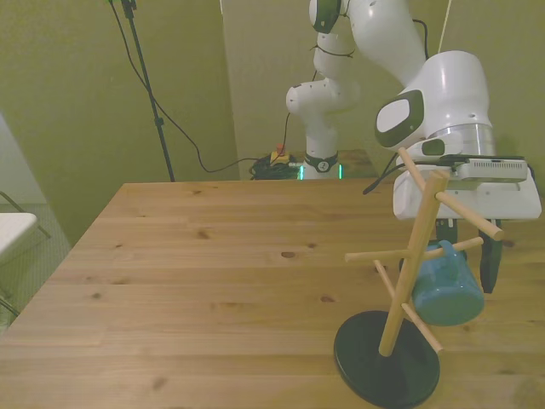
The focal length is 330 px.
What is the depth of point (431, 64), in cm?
50.6
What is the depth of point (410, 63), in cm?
64.7
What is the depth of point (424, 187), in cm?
45.8
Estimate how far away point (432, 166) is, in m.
0.46
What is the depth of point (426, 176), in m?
0.46
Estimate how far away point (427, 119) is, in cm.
50.1
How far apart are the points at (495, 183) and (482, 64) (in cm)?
17.2
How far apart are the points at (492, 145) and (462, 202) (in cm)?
8.6
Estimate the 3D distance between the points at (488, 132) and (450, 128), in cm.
4.7
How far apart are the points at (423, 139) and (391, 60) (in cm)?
21.0
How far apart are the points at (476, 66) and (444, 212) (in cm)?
21.2
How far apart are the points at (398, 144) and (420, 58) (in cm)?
21.2
